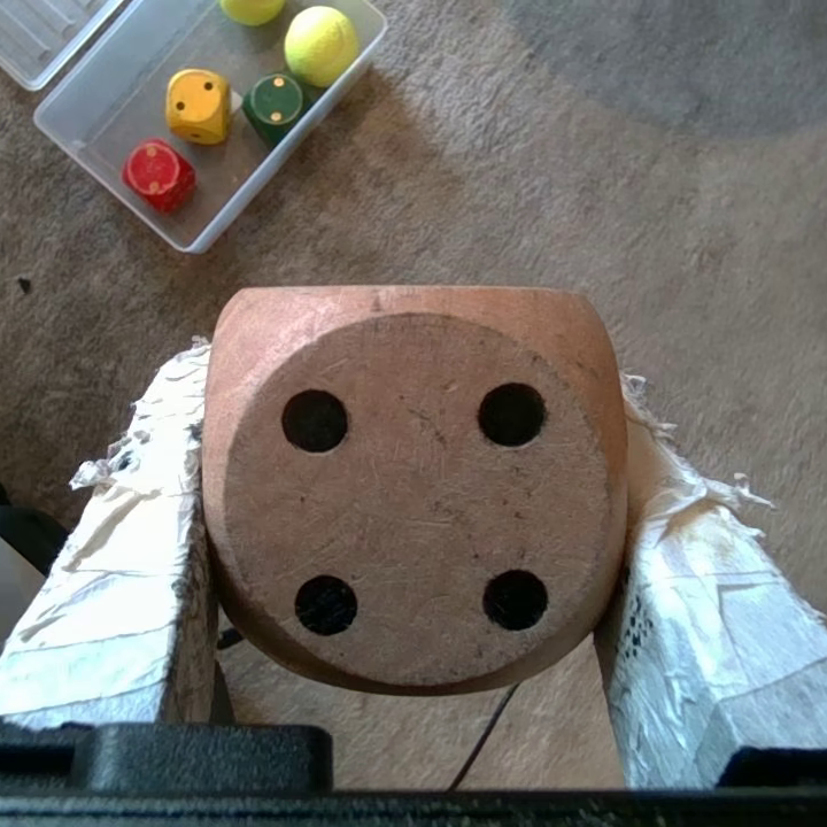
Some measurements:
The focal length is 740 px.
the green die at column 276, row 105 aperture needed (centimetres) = 5.3
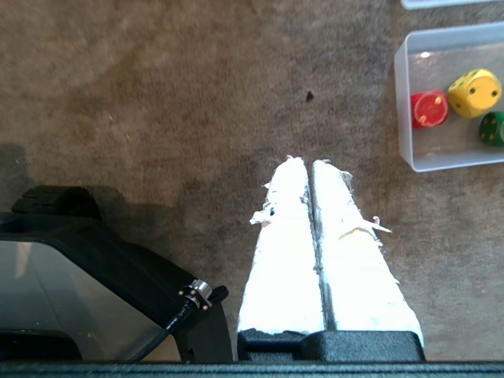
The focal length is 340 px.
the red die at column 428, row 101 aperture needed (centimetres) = 4.9
